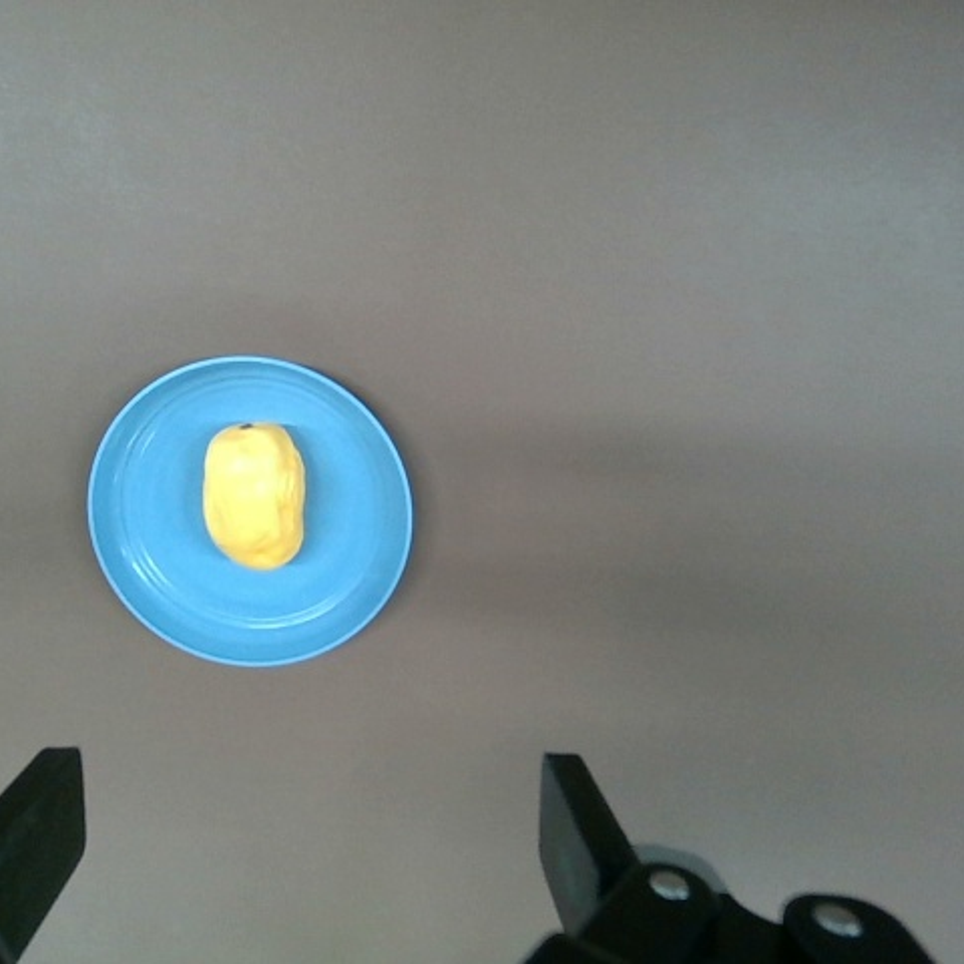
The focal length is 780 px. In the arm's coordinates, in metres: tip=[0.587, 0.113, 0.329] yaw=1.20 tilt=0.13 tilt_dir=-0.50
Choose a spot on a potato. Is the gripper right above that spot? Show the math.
Potato: at (256, 497)
Where the gripper would land: (355, 456)
Offset right in the image ≈ -0.055 m
Offset up in the image ≈ -0.014 m
Image right, in the arm's axes = (cos(yaw), sin(yaw)) = (cos(1.20), sin(1.20)) = (0.362, 0.932)
Image up, in the arm's axes = (-sin(yaw), cos(yaw)) = (-0.932, 0.362)
Move = offset right × image right + offset up × image up = -0.055 × (0.362, 0.932) + (-0.014) × (-0.932, 0.362) = (-0.007, -0.056) m
Goal = tip + move = (0.587, 0.113) + (-0.007, -0.056) = (0.580, 0.057) m
Length of the move = √((-0.007)² + (-0.056)²) = 0.056 m
Lined up (within 0.02 m)? 0.056 ≥ 0.02, so no
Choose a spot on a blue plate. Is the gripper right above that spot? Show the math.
Blue plate: at (346, 575)
Where the gripper would land: (355, 456)
Offset right in the image ≈ -0.007 m
Offset up in the image ≈ -0.077 m
Image right, in the arm's axes = (cos(yaw), sin(yaw)) = (cos(1.20), sin(1.20)) = (0.362, 0.932)
Image up, in the arm's axes = (-sin(yaw), cos(yaw)) = (-0.932, 0.362)
Move = offset right × image right + offset up × image up = -0.007 × (0.362, 0.932) + (-0.077) × (-0.932, 0.362) = (0.069, -0.034) m
Goal = tip + move = (0.587, 0.113) + (0.069, -0.034) = (0.656, 0.079) m
Length of the move = √(0.069² + (-0.034)²) = 0.077 m
Lined up (within 0.02 m)? 0.077 ≥ 0.02, so no
